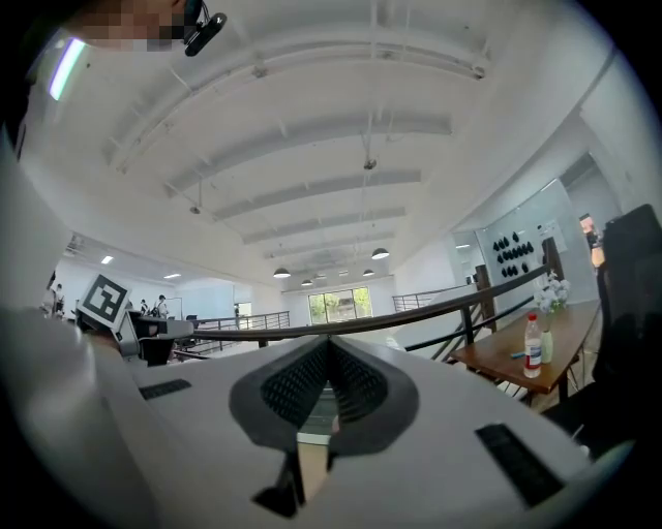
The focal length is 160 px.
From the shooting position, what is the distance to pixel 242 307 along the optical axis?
17.472ft

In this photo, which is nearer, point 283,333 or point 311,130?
point 283,333

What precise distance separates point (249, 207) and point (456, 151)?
14.974ft

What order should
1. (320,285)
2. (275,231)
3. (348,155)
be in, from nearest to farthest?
(348,155) → (275,231) → (320,285)

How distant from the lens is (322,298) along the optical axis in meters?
6.830

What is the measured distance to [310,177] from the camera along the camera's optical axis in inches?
121.15

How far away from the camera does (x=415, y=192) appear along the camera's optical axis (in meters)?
3.771

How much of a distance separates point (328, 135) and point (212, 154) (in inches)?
76.44

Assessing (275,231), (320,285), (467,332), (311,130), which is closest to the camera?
(467,332)

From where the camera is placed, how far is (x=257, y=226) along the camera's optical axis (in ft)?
14.691

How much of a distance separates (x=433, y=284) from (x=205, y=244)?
6.621 meters

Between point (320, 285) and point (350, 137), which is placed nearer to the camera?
point (350, 137)

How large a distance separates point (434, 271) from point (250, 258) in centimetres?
614.1

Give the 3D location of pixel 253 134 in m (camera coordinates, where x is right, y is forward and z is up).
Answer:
(-1.197, 1.843, 1.918)

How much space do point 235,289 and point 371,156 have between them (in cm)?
627.1

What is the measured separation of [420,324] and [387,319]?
1348 millimetres

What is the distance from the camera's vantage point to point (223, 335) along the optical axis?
0.938 meters

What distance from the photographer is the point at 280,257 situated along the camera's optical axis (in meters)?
6.086

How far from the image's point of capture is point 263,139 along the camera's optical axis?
1974 mm

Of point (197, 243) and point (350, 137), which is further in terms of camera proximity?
point (197, 243)

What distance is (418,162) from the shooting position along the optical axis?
9.291 feet

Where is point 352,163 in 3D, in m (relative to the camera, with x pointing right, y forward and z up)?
(0.398, 2.850, 1.960)

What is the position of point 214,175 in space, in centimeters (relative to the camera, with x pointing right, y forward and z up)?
(-211.0, 219.0, 152.9)
